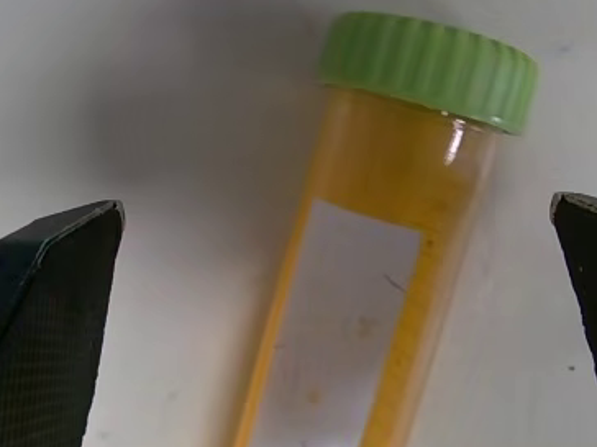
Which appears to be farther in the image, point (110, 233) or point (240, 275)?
point (240, 275)

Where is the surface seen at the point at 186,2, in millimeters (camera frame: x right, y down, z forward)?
(-22, -44, 124)

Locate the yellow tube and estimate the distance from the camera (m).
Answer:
[358,339], 0.109 m

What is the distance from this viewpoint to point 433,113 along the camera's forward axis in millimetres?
101

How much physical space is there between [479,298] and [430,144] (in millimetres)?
34

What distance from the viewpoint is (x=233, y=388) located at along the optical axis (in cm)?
13.5

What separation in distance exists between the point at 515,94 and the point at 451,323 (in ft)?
0.147

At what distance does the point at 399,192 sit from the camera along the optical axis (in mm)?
103

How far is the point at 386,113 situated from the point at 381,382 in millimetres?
44

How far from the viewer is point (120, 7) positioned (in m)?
0.125

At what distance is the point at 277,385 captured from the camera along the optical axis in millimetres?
115

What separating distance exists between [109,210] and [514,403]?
7.8cm

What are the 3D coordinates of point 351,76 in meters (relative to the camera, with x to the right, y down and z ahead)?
(0.009, -0.024, 0.104)

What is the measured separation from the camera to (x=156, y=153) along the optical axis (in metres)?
0.128

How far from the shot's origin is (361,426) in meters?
0.111

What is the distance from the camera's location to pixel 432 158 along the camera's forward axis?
102 millimetres
